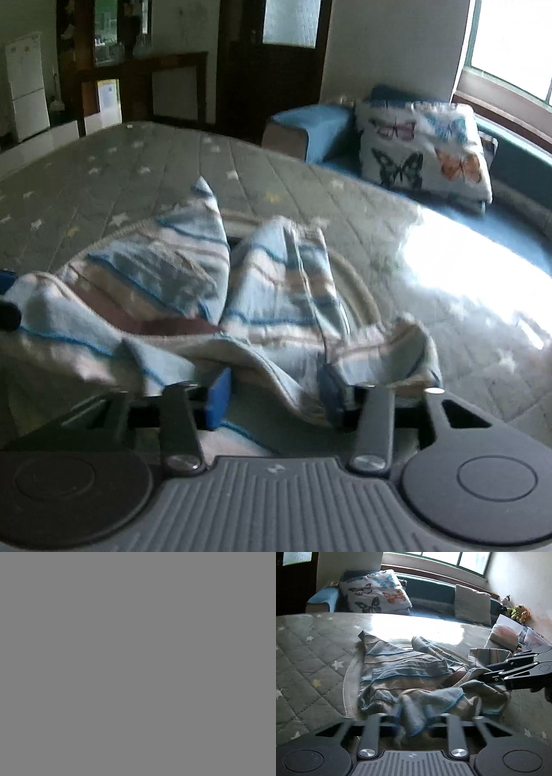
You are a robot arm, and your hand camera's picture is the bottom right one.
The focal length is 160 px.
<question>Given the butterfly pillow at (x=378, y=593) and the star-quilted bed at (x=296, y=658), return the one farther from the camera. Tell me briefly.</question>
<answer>The butterfly pillow sits farther back.</answer>
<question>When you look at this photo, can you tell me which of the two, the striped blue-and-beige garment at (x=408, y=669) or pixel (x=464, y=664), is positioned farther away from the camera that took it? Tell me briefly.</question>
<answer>I'd go with pixel (x=464, y=664).</answer>
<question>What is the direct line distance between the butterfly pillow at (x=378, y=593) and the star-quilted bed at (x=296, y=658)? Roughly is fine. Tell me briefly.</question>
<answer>About 1264mm, straight-line.</answer>
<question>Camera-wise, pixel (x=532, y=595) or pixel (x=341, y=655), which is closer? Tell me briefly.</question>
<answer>Pixel (x=341, y=655) is nearer.</answer>
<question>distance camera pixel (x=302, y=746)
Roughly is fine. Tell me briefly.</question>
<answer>About 54mm from the camera.</answer>
